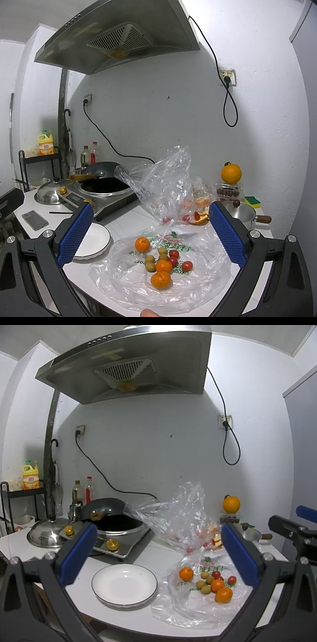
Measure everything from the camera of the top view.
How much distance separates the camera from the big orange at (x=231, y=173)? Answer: Maybe 59.1 cm.
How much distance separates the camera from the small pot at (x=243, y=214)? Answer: Maybe 47.3 cm.
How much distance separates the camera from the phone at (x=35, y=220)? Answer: Maybe 42.3 cm.
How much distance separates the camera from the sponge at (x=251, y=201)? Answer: Maybe 62.9 cm.
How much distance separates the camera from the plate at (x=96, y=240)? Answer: Maybe 39.9 cm.
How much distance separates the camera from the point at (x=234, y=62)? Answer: Maybe 61.6 cm.
